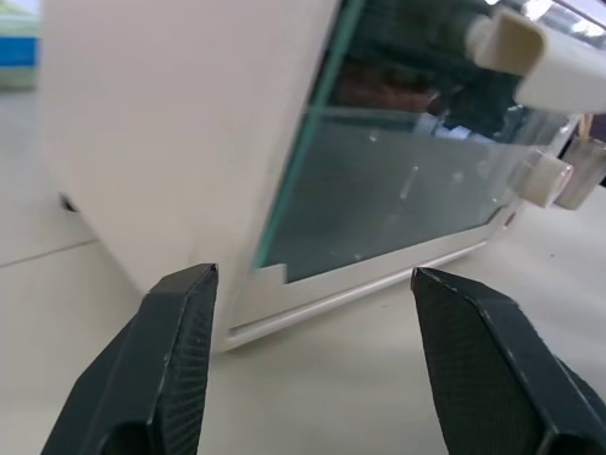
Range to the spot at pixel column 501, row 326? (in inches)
Around 2.8 in.
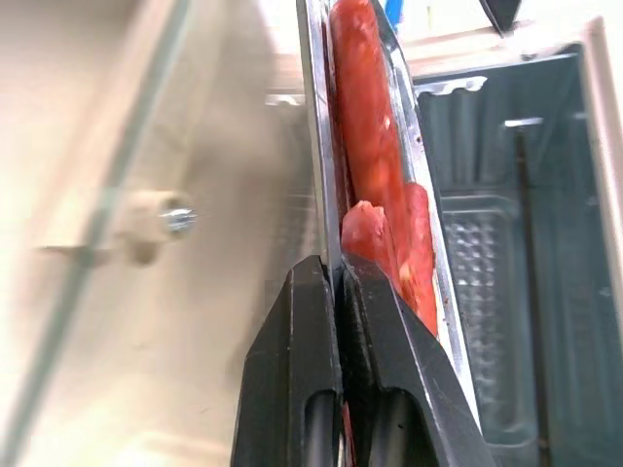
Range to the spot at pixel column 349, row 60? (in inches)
Around 4.6 in.
